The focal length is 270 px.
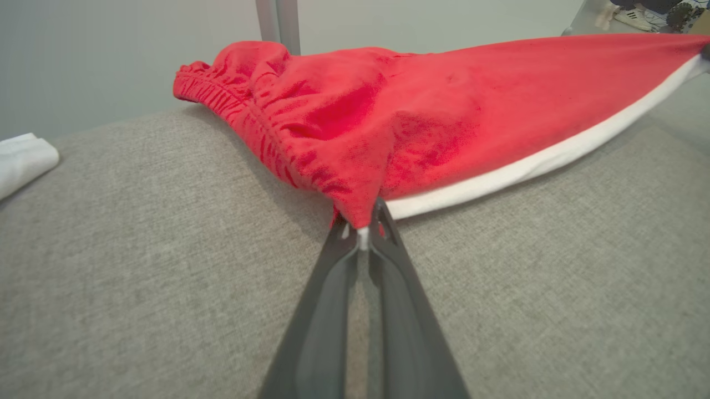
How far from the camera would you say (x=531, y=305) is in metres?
0.10

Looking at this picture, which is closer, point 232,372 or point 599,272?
point 232,372

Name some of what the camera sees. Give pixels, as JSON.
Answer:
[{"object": "white folded cloth", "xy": [23, 160]}]

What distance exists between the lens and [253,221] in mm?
114

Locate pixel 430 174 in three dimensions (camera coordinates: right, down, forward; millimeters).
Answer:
(35, -8, 124)

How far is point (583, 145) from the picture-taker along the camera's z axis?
0.485 feet

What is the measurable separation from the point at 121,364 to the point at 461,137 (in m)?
0.16

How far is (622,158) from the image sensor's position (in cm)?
16.1

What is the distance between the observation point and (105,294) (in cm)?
9.0

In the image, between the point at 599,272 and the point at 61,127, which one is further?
the point at 61,127

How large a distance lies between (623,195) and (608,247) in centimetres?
4.5

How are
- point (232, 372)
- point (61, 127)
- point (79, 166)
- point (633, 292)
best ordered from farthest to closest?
point (61, 127) > point (79, 166) > point (633, 292) > point (232, 372)

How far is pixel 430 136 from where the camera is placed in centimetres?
13.0

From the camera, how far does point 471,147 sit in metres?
0.14

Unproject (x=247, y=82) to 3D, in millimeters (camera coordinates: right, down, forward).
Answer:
(-64, -65, 160)

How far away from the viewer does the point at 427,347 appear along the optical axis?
0.06 metres

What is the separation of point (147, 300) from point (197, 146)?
91mm

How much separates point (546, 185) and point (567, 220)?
0.077 feet
